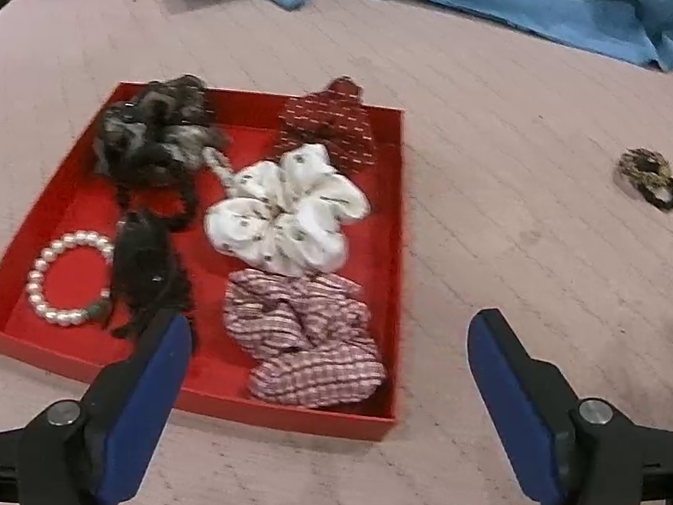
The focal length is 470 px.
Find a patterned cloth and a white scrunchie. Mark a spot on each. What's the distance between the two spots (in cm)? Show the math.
Patterned cloth: pixel (306, 327), depth ~ 22.9 cm
White scrunchie: pixel (281, 215), depth ~ 27.3 cm
Offset across the image ~ 5.6 cm
Depth offset = 27.3 - 22.9 = 4.4 cm
Straight-line distance = sqrt(offset across the image**2 + depth offset**2) = sqrt(5.6**2 + 4.4**2) = 7.1 cm
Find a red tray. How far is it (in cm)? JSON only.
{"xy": [76, 198], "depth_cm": 31.0}
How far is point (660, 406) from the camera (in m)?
0.22
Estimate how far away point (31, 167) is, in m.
0.34
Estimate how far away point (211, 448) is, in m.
0.21
